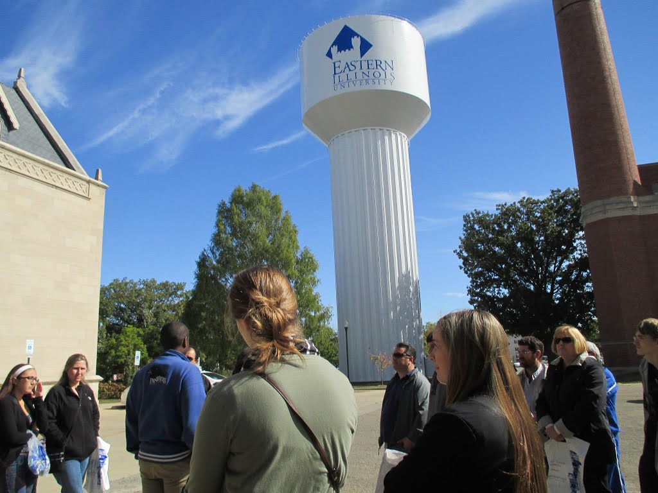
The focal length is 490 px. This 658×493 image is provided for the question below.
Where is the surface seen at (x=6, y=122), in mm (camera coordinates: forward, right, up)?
(16609, -10830, 4157)

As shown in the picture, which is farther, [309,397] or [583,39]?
[583,39]

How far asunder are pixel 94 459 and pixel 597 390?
196 inches

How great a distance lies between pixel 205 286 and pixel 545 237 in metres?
25.5

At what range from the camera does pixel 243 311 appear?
6.64 feet

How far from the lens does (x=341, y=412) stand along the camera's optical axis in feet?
6.41

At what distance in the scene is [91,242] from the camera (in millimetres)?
16656

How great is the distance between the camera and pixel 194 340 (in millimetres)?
31047

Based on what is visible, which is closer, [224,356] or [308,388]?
[308,388]

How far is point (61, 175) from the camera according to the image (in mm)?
16016

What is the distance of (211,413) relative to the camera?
1.70 meters

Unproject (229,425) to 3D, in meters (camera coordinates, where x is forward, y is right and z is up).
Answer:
(1.69, -0.34, -0.61)

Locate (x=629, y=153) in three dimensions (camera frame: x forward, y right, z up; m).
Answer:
(30.22, 18.37, 5.72)

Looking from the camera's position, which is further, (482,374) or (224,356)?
(224,356)

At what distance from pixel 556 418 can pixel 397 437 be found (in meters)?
1.52

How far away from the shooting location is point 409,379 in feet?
17.0

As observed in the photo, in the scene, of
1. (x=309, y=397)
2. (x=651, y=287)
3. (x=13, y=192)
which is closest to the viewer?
(x=309, y=397)

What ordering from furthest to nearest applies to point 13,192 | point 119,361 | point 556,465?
point 119,361, point 13,192, point 556,465

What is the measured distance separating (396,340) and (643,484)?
86.5ft

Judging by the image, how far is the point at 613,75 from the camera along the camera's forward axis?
101 ft

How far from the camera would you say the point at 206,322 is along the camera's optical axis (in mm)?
31016

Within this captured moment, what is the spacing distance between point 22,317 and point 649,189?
3393 centimetres

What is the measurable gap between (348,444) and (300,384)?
1.30 feet
